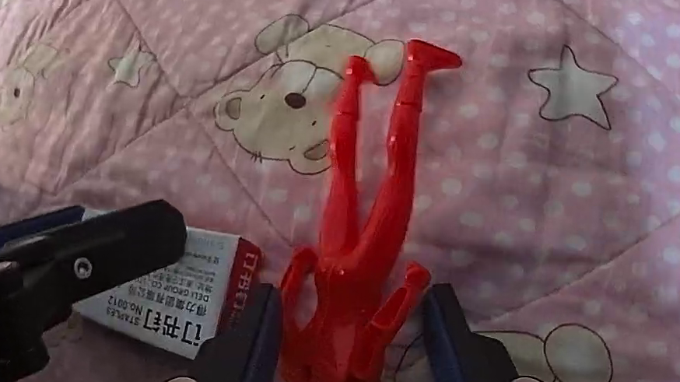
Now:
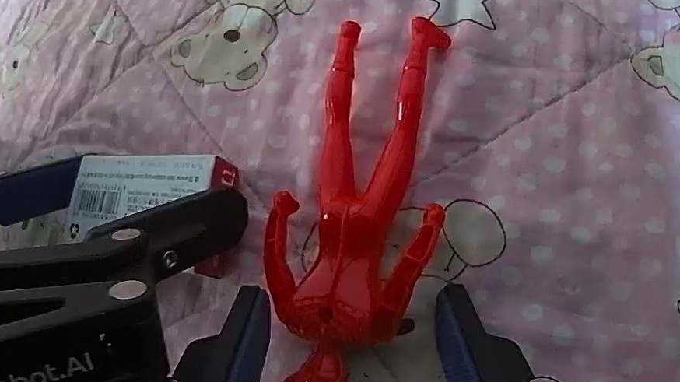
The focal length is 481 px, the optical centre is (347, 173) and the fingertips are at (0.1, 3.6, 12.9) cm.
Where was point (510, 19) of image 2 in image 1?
[625, 119]
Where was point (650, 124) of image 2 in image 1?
out of view
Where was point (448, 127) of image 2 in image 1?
[566, 245]
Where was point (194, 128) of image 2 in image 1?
[254, 215]
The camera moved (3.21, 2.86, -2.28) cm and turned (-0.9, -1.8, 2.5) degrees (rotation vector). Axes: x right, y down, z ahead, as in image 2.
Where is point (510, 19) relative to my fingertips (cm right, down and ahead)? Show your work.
In image 1: (625, 119)
Lens distortion: too large to triangulate
Depth by eye ≈ 14.4 cm
Right of the camera ≈ 5.3 cm
Down from the camera ≈ -5.0 cm
Offset = (right, down, depth) - fingertips = (5.3, -5.0, 14.4) - (0.1, 3.6, 12.9) = (5.2, -8.6, 1.5) cm
If I closed now, would that point be between the fingertips? no
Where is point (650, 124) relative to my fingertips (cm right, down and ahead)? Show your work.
In image 1: out of view, so can't triangulate
Depth by eye ≈ 11.8 cm
Right of the camera ≈ 8.7 cm
Down from the camera ≈ -1.4 cm
Offset = (right, down, depth) - fingertips = (8.7, -1.4, 11.8) - (0.1, 3.6, 12.9) = (8.6, -5.0, -1.1) cm
If I closed now, would that point be between the fingertips? no
